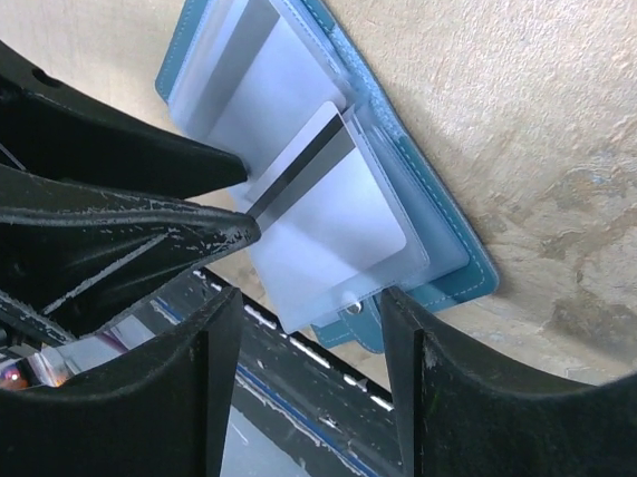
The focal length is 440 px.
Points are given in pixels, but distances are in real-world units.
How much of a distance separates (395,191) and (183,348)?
8.5 centimetres

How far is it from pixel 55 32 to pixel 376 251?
0.906 ft

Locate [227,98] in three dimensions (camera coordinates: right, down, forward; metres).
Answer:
(-0.038, -0.058, 0.181)

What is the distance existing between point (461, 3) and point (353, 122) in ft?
0.146

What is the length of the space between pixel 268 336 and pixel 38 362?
76.4 cm

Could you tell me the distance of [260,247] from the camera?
0.653ft

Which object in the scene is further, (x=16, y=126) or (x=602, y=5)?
(x=16, y=126)

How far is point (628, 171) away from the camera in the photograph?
0.109 m

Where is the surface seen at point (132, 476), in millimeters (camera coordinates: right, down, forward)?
(-28, 36, 64)

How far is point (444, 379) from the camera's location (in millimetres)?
77

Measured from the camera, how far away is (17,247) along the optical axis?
13.8cm

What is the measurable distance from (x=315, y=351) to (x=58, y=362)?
0.729 meters

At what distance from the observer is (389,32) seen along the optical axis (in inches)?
5.34

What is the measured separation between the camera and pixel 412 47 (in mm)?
133

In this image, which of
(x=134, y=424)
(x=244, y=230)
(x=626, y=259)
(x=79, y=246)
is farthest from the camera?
(x=244, y=230)

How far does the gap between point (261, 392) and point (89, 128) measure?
20.0cm

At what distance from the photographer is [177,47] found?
19.5cm

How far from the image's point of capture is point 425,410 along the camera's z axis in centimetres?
9.0

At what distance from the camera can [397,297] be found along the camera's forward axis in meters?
0.130

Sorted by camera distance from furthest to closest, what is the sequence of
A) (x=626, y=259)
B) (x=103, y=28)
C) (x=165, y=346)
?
1. (x=103, y=28)
2. (x=626, y=259)
3. (x=165, y=346)

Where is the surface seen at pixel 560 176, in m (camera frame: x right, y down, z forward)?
(0.066, -0.017, 0.120)

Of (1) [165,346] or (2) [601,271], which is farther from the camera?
(2) [601,271]

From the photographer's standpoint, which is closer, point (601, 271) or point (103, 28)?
point (601, 271)
